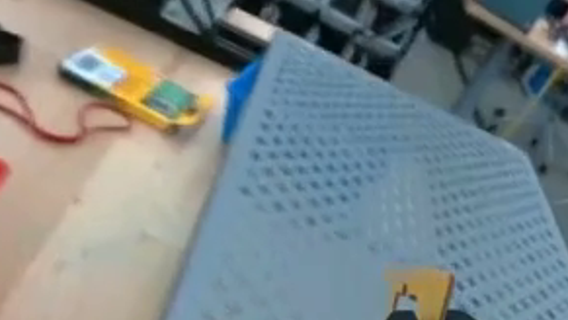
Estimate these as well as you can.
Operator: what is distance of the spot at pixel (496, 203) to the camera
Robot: The spot at pixel (496, 203) lies at roughly 15.6 inches from the camera.
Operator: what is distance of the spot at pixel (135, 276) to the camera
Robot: The spot at pixel (135, 276) lies at roughly 16.2 inches from the camera.
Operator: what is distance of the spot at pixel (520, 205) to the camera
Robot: The spot at pixel (520, 205) lies at roughly 16.1 inches from the camera.
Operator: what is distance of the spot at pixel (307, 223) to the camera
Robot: The spot at pixel (307, 223) lies at roughly 11.3 inches from the camera.
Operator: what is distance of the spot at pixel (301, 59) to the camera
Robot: The spot at pixel (301, 59) lies at roughly 17.5 inches from the camera.
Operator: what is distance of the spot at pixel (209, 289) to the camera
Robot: The spot at pixel (209, 289) lies at roughly 9.0 inches from the camera.
